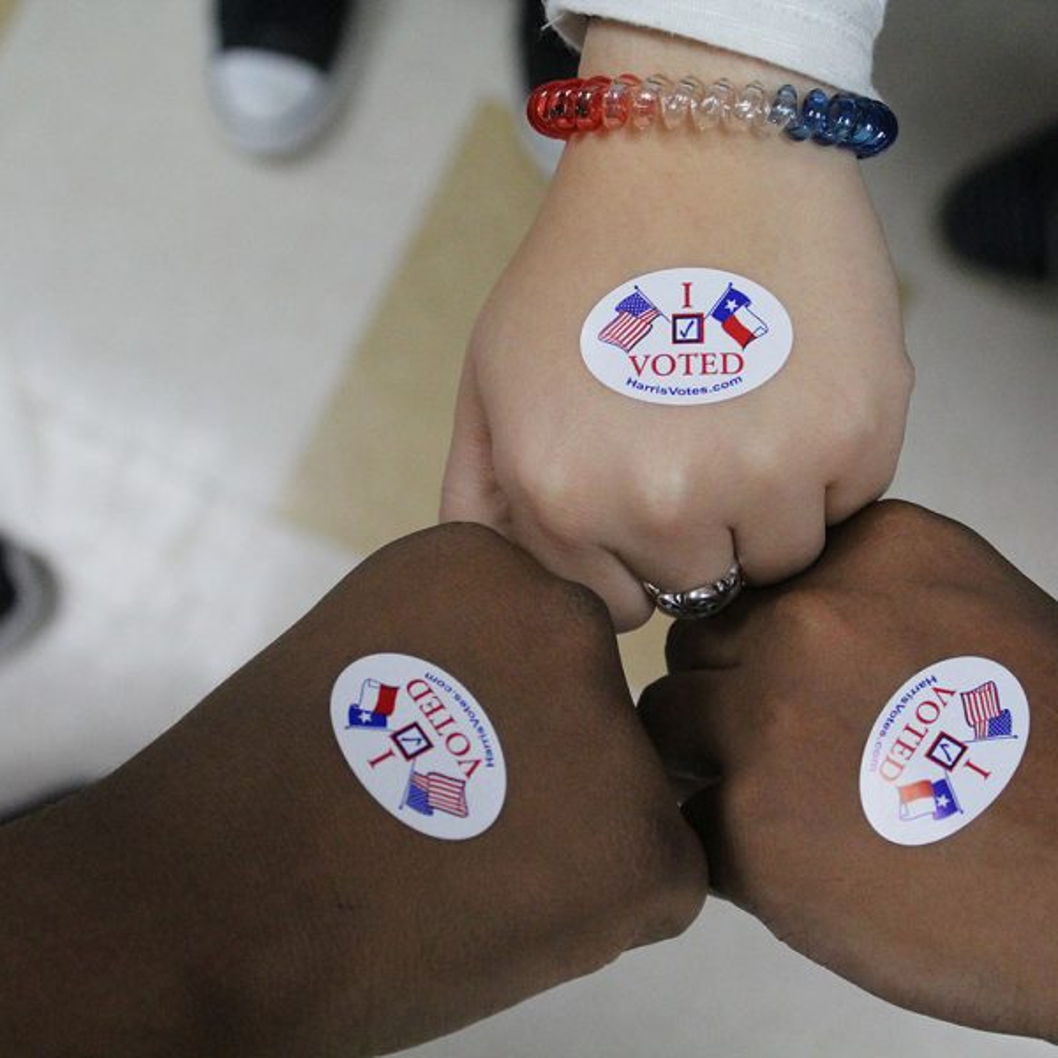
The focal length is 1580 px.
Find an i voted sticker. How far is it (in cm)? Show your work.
Position in the image: (686, 337)
Edge pixels: (582, 342), (790, 330)
Apparent span = √((790 − 582)² + (342 − 330)²) = 208 px
Physical span ≈ 3.9 cm
Distance from the camera = focal length × physical span ÷ apparent span = 1580 × 3.9 ÷ 208 = 29.6 cm
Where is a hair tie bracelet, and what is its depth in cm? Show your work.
Position in the image: (711, 110)
Edge pixels: (528, 99), (894, 120)
Apparent span = √((894 − 528)² + (120 − 99)²) = 367 px
Physical span ≈ 7.0 cm
Distance from the camera = focal length × physical span ÷ apparent span = 1580 × 7.0 ÷ 367 = 30.1 cm
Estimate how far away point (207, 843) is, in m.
0.271
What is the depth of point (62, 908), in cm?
25.9
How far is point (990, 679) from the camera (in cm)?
29.5
